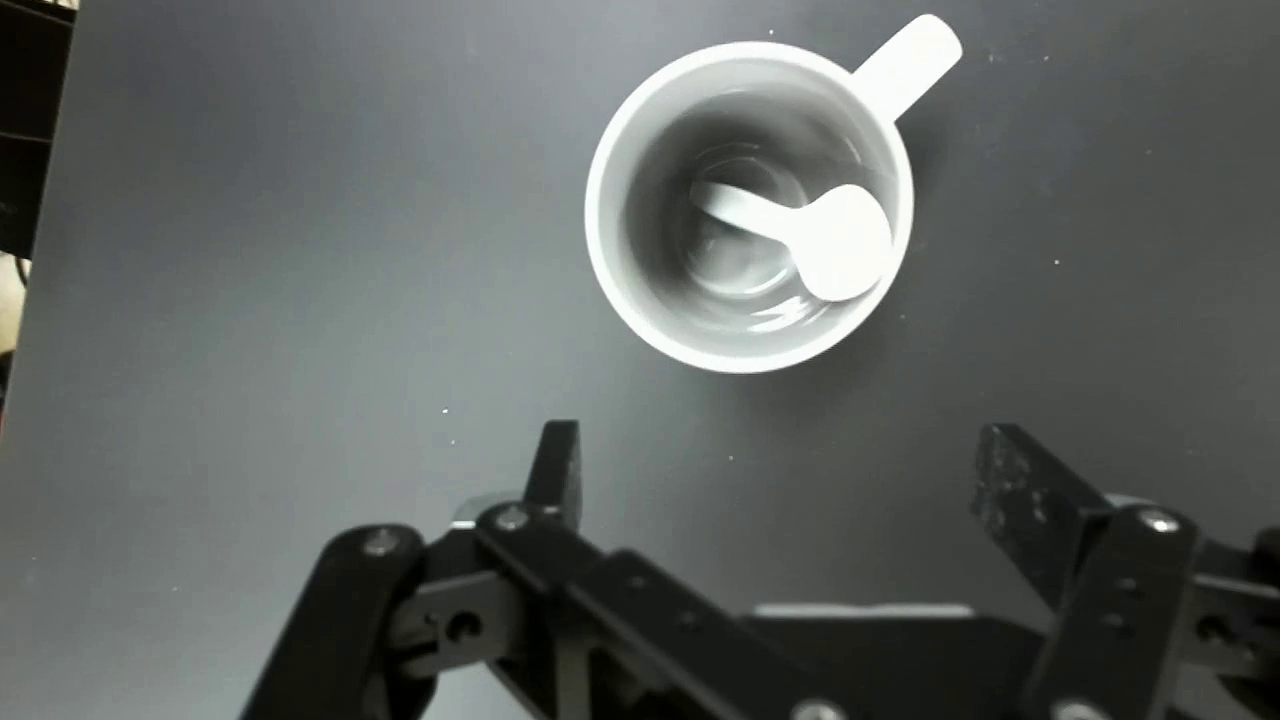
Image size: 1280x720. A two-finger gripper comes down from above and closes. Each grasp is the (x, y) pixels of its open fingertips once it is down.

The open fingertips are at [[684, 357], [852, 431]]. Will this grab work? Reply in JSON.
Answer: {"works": false, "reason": "finger_hits_object"}

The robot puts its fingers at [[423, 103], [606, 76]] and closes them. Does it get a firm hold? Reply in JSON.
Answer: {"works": false, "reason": "misses"}

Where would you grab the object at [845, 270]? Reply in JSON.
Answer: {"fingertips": [[620, 337], [712, 43]]}

